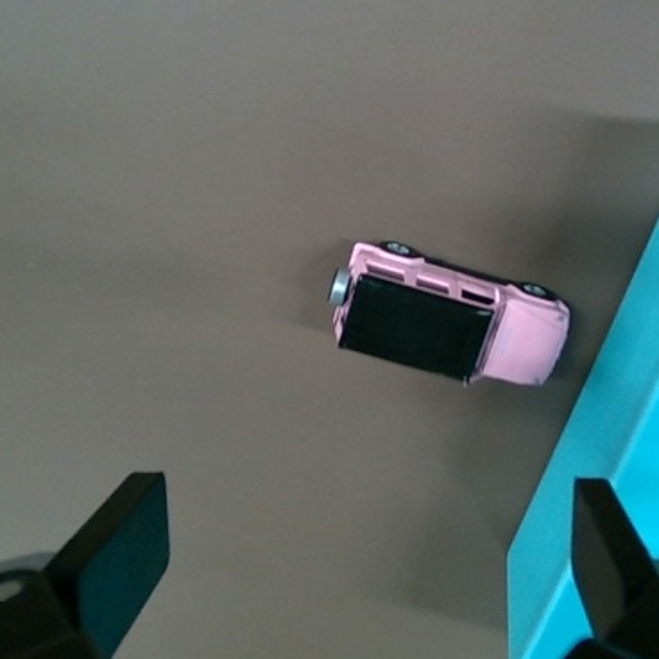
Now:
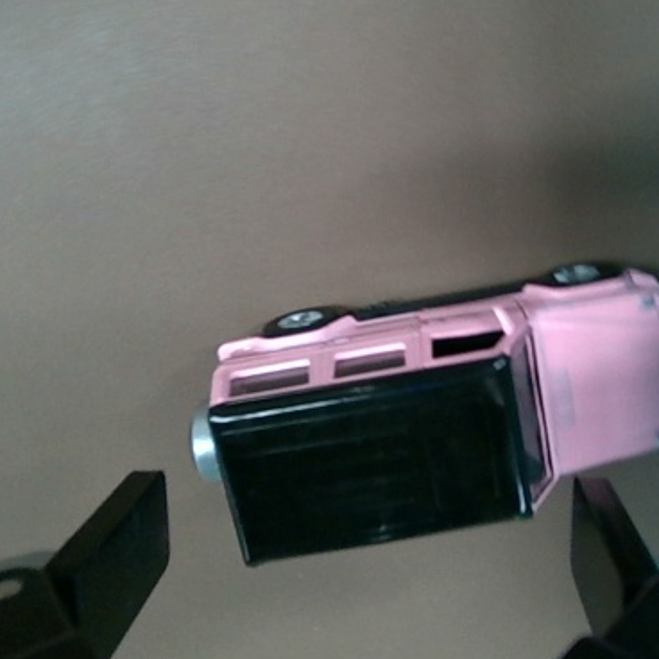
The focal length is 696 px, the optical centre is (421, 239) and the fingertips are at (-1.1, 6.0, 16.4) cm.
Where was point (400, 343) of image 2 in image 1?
[447, 283]
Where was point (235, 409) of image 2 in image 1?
[371, 281]
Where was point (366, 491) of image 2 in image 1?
[406, 338]
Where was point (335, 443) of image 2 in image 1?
[406, 312]
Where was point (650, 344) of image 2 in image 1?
[552, 337]
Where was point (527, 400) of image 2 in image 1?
[489, 334]
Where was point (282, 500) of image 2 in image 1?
[368, 326]
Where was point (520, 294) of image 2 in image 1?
[505, 286]
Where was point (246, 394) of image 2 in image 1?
[375, 274]
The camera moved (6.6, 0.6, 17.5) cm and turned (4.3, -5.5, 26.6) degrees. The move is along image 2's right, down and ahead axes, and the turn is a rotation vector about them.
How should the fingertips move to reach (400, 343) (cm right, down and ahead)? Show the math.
In image 1: (447, 283)
Lens distortion: small
With the camera's turn undone = (447, 283) rotated by (-4.3, 5.5, -26.6) degrees = (542, 303)
Shift in x = 542 − 400 = 142 px
Pixels from centre = 542 − 421 = 121 px
Depth = (focal length × move right − pixels from centre × move ahead) ÷ shift = (696 × 6.6 − 121 × 17.5) ÷ 142 = (4593.6 − 2117.5) ÷ 142 = 2476.1 ÷ 142 = 17.4 cm
Right of the camera = (x − centre x) × depth ÷ focal length = (400 − 421) × 17.4 ÷ 696 = -0.5 cm
Down from the camera = (y − centre y) × depth ÷ focal length = (343 − 239) × 17.4 ÷ 696 = 2.6 cm
Offset = (right, down, depth) − fingertips = (-0.5, 2.6, 17.4) − (-1.1, 6.0, 16.4) = (0.6, -3.4, 1.0) cm
Is that point where the fingertips would close? no
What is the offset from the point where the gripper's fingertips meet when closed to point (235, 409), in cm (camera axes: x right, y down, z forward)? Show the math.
In image 1: (371, 281)
Lens distortion: small
With the camera's turn undone = (371, 281) rotated by (-4.3, 5.5, -26.6) degrees = (472, 335)
Shift in x = 472 − 235 = 237 px
Pixels from centre = 472 − 421 = 51 px
Depth = (focal length × move right − pixels from centre × move ahead) ÷ shift = (696 × 6.6 − 51 × 17.5) ÷ 237 = (4593.6 − 892.5) ÷ 237 = 3701.1 ÷ 237 = 15.6 cm
Right of the camera = (x − centre x) × depth ÷ focal length = (235 − 421) × 15.6 ÷ 696 = -4.2 cm
Down from the camera = (y − centre y) × depth ÷ focal length = (409 − 239) × 15.6 ÷ 696 = 3.8 cm
Offset = (right, down, depth) − fingertips = (-4.2, 3.8, 15.6) − (-1.1, 6.0, 16.4) = (-3.1, -2.2, -0.8) cm
Is that point where the fingertips would close? no
